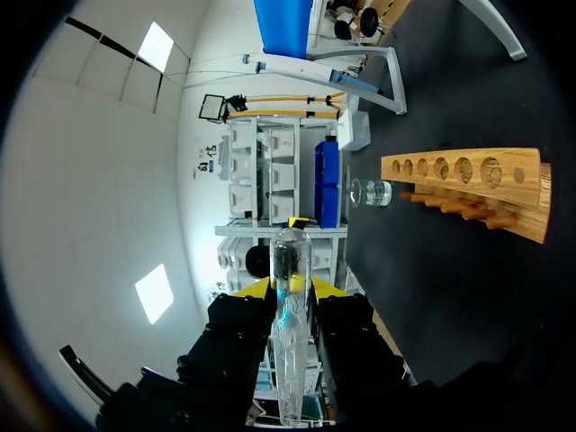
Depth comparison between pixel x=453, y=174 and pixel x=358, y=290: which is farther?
Pixel x=358, y=290.
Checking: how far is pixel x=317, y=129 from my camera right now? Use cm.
About 221 cm.
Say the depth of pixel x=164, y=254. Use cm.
About 207 cm.
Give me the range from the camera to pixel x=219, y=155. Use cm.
About 229 cm.
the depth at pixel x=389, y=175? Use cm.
About 24 cm.
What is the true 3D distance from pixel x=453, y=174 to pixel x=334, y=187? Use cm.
About 171 cm.
